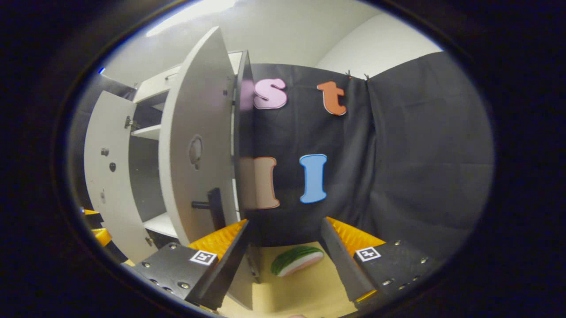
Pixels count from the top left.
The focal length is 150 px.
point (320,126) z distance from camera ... 767 millimeters
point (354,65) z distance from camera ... 998 millimeters
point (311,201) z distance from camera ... 775 millimeters
